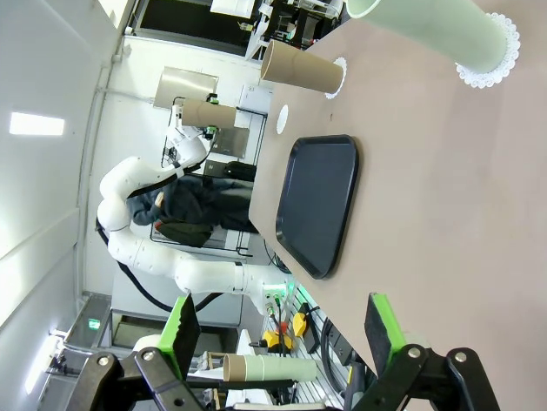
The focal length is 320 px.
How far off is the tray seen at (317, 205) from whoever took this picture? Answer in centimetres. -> 63.3 cm.
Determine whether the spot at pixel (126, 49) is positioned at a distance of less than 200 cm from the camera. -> No.
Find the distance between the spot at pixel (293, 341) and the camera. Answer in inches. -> 37.7 in.
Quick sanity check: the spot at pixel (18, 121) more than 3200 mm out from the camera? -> No.
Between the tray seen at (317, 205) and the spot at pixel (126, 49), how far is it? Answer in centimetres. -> 438.4 cm.
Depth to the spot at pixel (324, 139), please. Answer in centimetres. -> 62.3 cm.
